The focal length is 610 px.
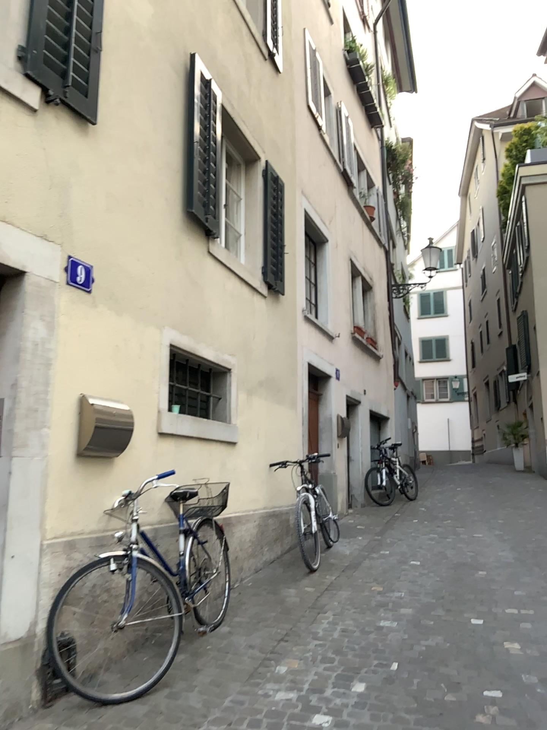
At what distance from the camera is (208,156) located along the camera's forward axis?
4914 mm

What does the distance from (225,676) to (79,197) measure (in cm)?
272

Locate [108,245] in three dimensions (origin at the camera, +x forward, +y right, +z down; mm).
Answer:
(3652, -995, -703)

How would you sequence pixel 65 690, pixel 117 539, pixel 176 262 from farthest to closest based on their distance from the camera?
1. pixel 176 262
2. pixel 117 539
3. pixel 65 690

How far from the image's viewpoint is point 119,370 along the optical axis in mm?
3705

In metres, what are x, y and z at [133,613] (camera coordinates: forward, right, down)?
(3.65, -0.84, 1.49)

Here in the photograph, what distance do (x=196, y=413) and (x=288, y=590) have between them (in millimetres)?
1554

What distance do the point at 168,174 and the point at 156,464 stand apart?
208cm

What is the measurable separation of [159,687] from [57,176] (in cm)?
271

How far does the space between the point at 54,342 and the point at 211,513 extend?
1.84m

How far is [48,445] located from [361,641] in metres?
2.19

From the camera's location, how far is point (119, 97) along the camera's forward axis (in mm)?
3885

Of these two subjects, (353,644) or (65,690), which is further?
(353,644)

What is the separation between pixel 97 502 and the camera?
3.42 m

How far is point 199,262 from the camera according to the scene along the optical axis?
4871 mm

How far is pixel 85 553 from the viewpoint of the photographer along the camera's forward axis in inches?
129

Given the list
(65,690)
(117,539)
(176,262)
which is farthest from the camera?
(176,262)

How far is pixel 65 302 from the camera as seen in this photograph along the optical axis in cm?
326

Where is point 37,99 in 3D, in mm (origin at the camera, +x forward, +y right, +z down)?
(3139, -1221, -1351)

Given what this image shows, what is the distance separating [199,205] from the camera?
4812 millimetres

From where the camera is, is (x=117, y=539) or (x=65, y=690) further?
(x=117, y=539)

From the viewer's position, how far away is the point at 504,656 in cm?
352
